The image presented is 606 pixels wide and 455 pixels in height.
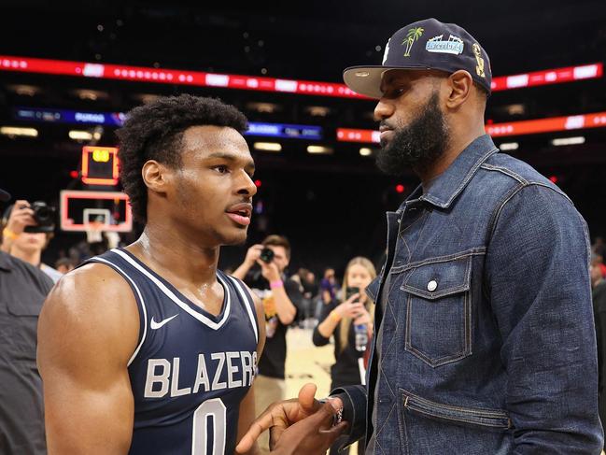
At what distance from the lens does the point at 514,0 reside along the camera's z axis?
58.7 ft

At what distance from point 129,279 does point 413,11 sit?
18673 mm

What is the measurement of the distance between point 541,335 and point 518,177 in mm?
388

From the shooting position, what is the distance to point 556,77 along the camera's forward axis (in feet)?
47.8

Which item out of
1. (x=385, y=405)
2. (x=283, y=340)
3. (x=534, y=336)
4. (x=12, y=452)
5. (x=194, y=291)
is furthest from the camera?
(x=283, y=340)

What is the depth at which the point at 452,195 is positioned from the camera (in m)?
1.49

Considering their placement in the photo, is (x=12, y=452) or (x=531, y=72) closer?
(x=12, y=452)

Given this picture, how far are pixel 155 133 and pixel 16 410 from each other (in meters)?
1.62

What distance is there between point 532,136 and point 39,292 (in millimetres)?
16086

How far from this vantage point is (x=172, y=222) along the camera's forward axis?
1.80 m

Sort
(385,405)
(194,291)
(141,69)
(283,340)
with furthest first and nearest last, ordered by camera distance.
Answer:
(141,69), (283,340), (194,291), (385,405)

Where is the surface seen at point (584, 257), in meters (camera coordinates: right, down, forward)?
(0.63, 0.07, 1.25)

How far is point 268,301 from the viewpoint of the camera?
14.9ft

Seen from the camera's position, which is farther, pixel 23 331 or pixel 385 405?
pixel 23 331

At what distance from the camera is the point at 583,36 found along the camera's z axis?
17.3 m

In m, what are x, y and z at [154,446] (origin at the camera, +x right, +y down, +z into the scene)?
(-0.41, 0.61, 1.57)

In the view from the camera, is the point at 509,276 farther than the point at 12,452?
No

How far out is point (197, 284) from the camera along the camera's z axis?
184cm

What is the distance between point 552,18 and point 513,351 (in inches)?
762

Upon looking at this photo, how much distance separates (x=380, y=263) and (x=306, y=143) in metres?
12.7

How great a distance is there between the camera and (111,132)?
50.2 feet

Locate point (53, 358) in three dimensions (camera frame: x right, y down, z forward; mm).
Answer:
(-649, 340, 1462)

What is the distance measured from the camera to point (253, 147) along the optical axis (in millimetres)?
17156
